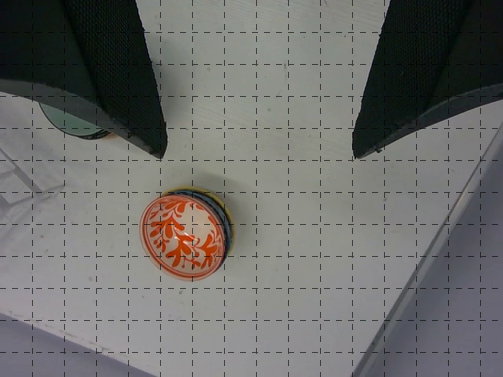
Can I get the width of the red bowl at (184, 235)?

12 cm

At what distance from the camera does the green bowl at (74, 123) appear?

34 cm

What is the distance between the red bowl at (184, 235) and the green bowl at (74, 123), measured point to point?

19 cm

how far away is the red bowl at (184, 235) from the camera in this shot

43 cm

